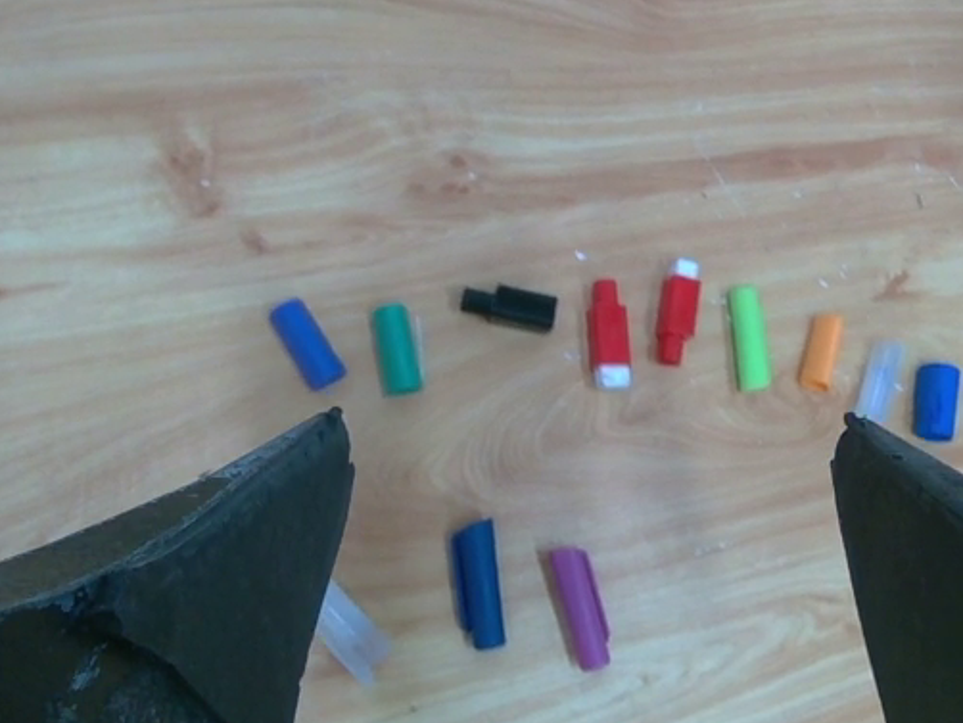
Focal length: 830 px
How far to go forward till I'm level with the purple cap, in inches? approx. 1.4 inches
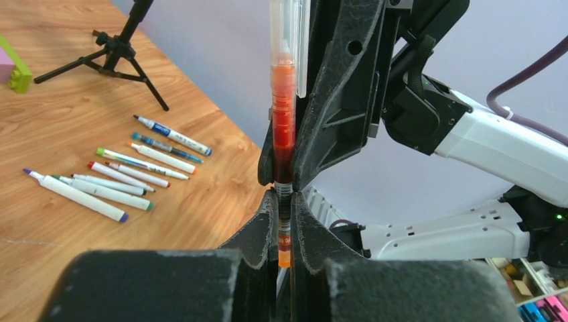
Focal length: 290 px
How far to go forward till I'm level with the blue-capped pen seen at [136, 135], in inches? approx. 8.9 inches
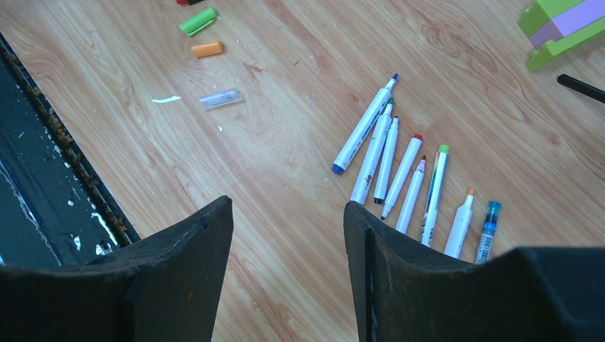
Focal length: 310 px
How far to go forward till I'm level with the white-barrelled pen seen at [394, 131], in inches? approx. 5.1 inches
